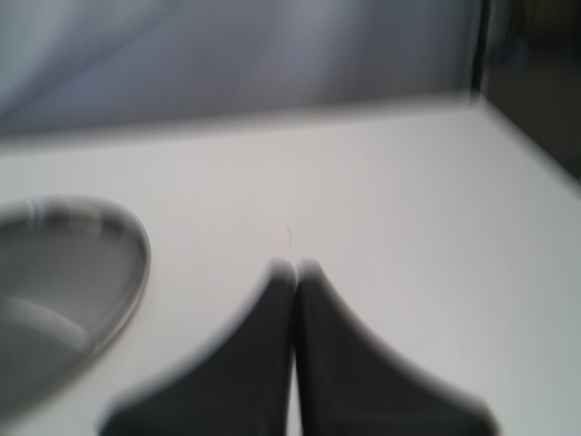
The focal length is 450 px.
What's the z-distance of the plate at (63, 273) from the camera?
Maybe 405 mm.
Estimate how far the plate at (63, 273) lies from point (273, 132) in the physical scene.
About 329 mm, straight-line.
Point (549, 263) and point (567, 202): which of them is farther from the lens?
Point (567, 202) is farther.
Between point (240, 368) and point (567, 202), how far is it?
~463 mm
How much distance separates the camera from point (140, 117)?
956 mm, roughly.
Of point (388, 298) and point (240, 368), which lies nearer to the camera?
point (240, 368)
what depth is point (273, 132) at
Somewhere near 628 mm.
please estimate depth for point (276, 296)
Roughly 99 mm.
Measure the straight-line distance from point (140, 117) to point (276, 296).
My estimate is 933 mm.
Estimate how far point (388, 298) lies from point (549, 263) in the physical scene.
Around 141 mm.
